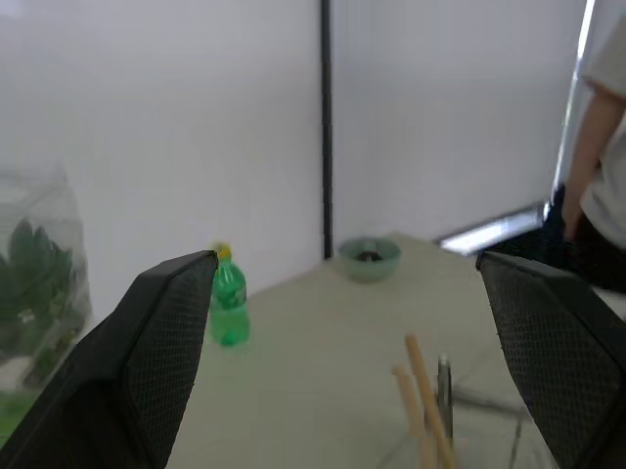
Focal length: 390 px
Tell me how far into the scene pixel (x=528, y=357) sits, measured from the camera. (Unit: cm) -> It's 8.0 centimeters away.
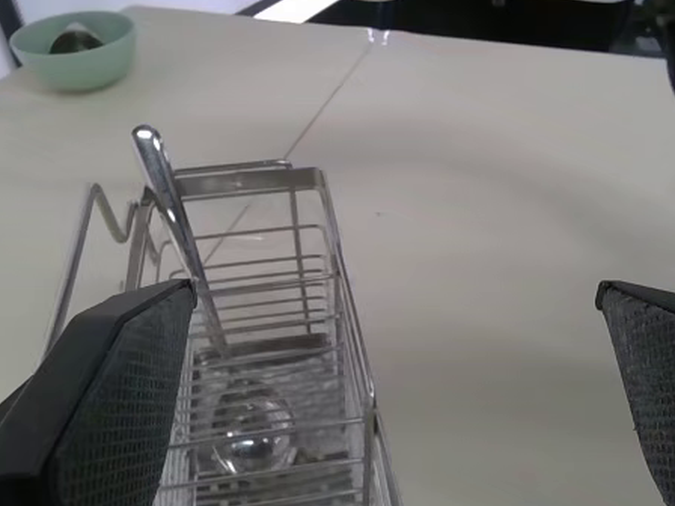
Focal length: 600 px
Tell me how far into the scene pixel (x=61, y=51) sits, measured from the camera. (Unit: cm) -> It's 69.8 centimeters away.
